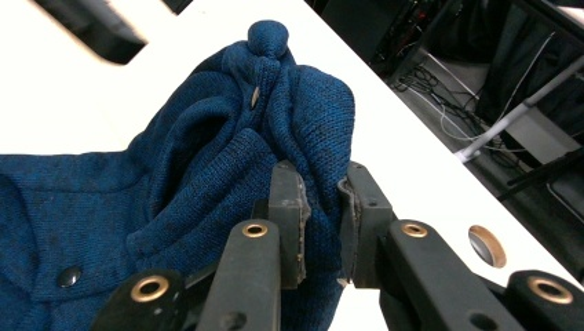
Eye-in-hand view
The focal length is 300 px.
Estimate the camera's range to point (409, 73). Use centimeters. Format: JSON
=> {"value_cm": 199}
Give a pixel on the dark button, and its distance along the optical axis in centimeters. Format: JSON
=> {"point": [70, 276], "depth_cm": 17}
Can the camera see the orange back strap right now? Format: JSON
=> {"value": false}
